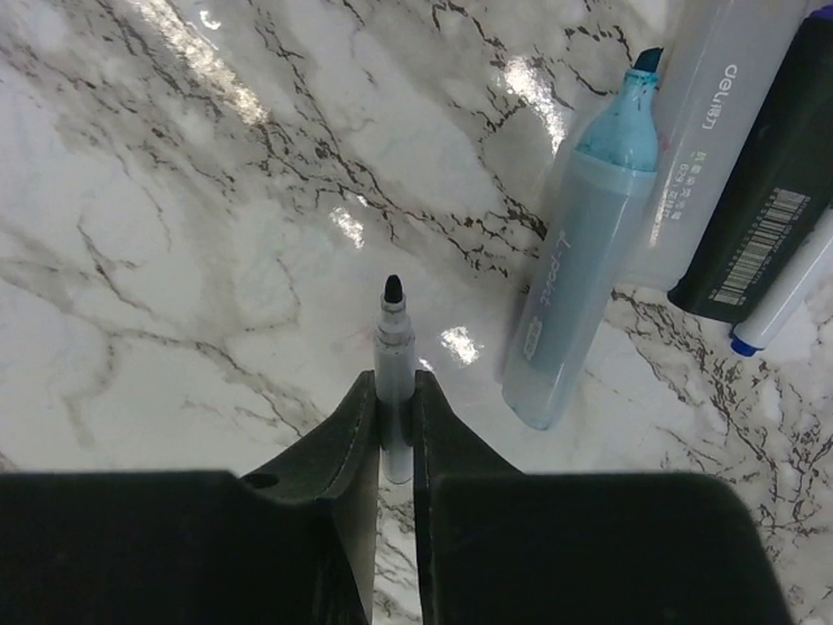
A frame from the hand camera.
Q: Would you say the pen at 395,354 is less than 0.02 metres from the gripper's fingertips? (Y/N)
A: N
